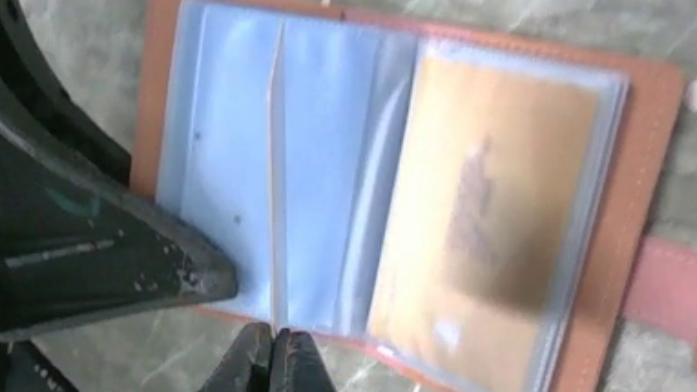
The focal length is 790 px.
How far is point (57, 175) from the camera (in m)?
0.228
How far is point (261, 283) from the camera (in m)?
0.254
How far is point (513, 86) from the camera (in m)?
0.214
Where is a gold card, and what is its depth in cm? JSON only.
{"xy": [499, 124], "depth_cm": 21.7}
